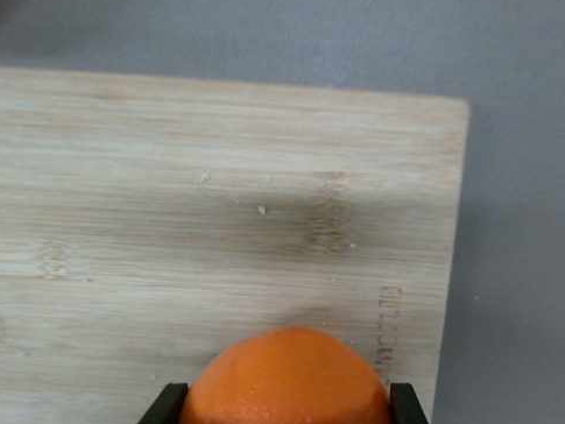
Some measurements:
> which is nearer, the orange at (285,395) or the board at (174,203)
the orange
